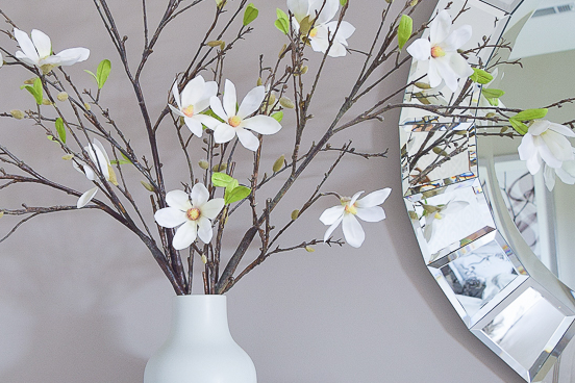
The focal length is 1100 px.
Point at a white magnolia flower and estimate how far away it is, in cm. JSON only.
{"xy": [442, 53], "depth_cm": 128.1}
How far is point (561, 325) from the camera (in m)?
1.431
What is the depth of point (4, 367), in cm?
184.4
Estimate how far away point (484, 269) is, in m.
1.474
